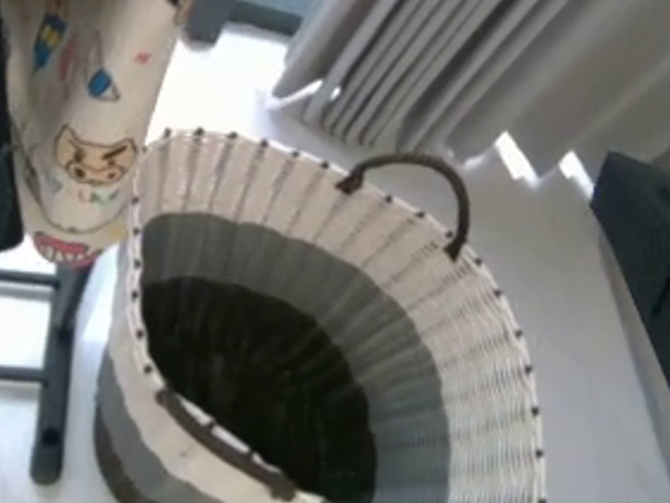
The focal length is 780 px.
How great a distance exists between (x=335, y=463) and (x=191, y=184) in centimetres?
46.9

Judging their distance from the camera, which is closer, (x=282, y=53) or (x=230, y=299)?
(x=230, y=299)

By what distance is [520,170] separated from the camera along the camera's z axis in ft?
5.636

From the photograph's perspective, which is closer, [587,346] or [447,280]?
[447,280]

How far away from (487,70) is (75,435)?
915 mm

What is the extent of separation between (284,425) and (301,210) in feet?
1.306

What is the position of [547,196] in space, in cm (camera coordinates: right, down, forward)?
(44.9, -12.1, 171.5)

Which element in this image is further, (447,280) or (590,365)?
(590,365)

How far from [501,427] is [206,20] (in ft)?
3.168

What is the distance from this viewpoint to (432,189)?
1580 millimetres

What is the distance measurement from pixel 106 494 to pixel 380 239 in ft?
1.738

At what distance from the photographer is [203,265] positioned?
3.400 ft

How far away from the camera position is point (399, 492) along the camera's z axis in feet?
3.354

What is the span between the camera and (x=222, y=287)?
1.082 metres

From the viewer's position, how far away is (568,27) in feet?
4.300

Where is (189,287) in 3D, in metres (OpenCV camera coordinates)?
(-0.203, 0.049, 1.071)

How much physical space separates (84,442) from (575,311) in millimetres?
983

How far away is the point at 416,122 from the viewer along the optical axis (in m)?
1.519

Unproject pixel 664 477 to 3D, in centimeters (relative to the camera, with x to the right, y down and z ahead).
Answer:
(58.5, 40.3, 149.7)

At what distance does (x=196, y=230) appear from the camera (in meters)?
0.972

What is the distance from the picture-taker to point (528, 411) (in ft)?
2.753
